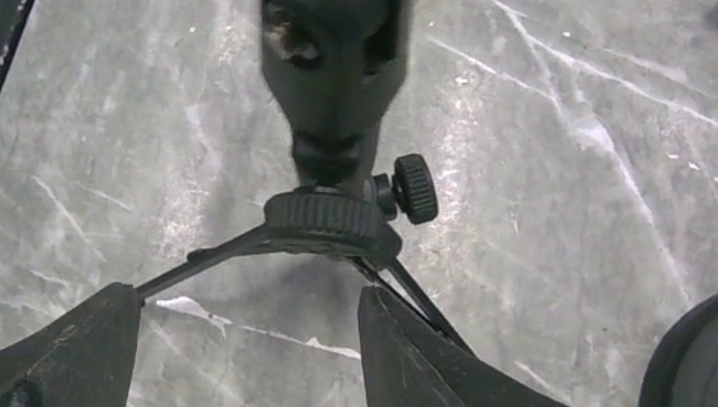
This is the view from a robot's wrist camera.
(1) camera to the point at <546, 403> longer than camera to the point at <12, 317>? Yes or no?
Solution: No
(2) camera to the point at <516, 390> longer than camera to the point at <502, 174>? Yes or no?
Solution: No
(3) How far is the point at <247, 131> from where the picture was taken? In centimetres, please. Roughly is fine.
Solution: 29 centimeters from the camera.
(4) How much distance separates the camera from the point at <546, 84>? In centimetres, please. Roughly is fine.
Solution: About 30 centimeters from the camera.
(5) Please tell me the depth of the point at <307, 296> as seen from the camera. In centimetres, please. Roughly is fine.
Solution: Looks like 27 centimeters.
